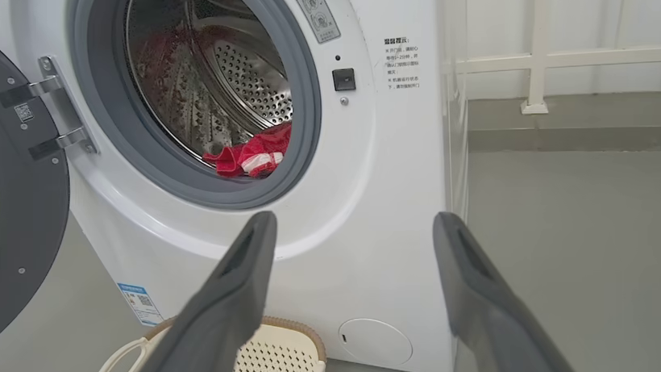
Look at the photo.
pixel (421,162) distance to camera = 37.4 cm
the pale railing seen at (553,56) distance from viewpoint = 94.9 cm
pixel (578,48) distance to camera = 94.6 cm
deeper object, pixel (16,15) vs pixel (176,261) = pixel (176,261)
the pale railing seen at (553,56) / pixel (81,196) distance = 105.2 cm
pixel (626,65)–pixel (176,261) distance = 116.1 cm
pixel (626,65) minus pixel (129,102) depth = 44.9 cm
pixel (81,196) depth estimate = 58.4 cm
